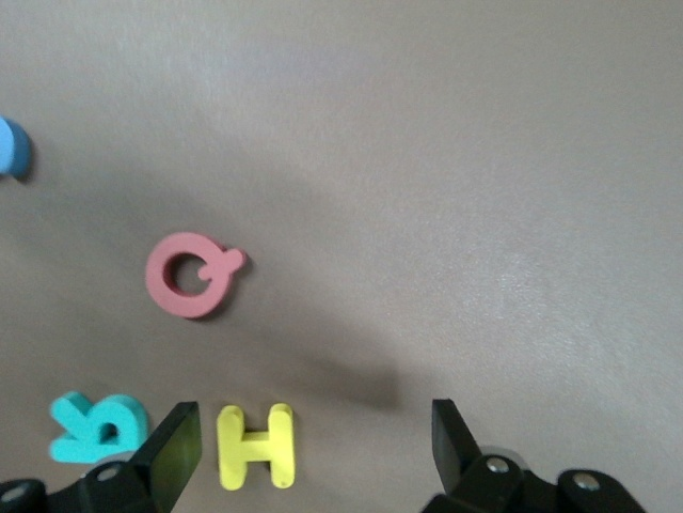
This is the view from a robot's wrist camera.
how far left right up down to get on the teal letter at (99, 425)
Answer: left 0.085 meters, down 0.006 meters
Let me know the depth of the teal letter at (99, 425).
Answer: roughly 0.161 meters
